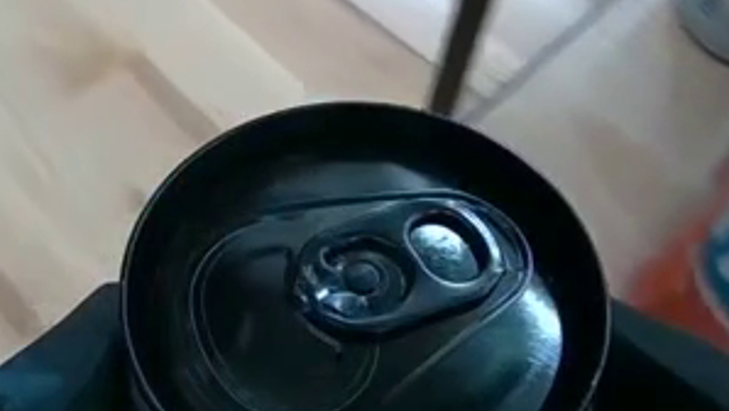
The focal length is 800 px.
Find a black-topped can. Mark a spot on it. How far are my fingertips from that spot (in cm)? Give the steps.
Where the fingertips would meet: at (377, 327), depth ≈ 10.9 cm
Black-topped can: at (365, 292), depth ≈ 8.8 cm
Forward = object depth − fingertip depth = 8.8 − 10.9 = -2.1 cm
Right of the fingertips ≈ -0.3 cm
Down from the fingertips ≈ -0.7 cm
Straight-line distance = √(forward² + right² + down²) = √((-2.1)² + (-0.3)² + (-0.7)²) = 2.2 cm
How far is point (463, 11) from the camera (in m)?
0.219
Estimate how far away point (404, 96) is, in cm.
36.5
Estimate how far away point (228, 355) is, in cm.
8.5
